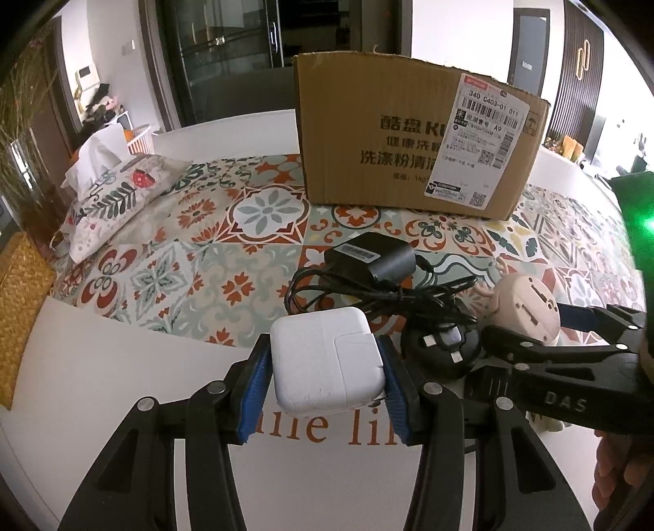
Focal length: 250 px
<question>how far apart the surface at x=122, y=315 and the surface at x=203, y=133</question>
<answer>0.493 metres</answer>
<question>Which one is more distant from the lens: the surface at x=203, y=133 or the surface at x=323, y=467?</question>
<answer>the surface at x=203, y=133</answer>
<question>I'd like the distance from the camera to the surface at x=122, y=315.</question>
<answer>0.183 metres</answer>
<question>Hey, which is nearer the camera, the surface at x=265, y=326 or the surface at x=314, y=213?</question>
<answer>the surface at x=265, y=326</answer>
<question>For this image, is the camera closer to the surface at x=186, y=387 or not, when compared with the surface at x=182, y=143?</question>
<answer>yes</answer>
